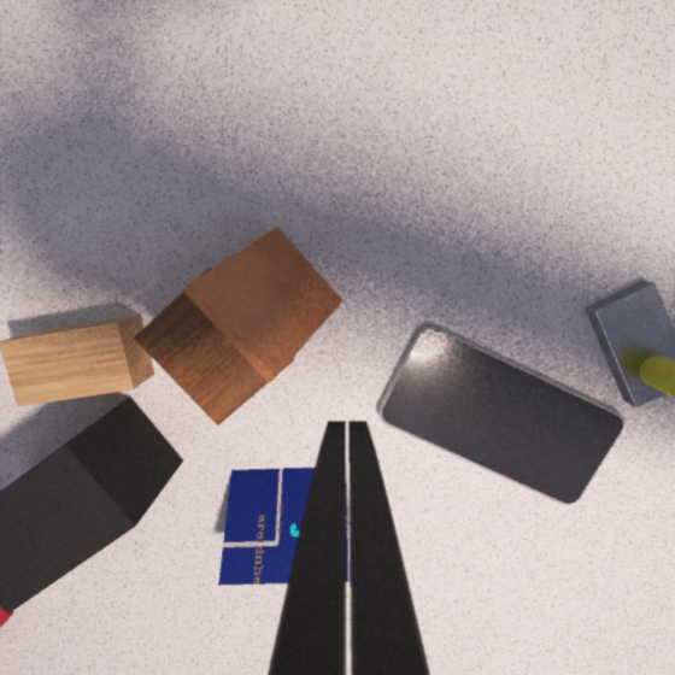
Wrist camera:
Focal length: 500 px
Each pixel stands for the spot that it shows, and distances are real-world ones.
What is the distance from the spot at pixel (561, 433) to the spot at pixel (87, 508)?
roughly 0.276 m
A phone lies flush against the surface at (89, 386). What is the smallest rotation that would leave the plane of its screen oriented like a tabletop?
roughly 0 degrees
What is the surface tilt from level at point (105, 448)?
roughly 90 degrees
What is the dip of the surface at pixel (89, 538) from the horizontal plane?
roughly 0 degrees
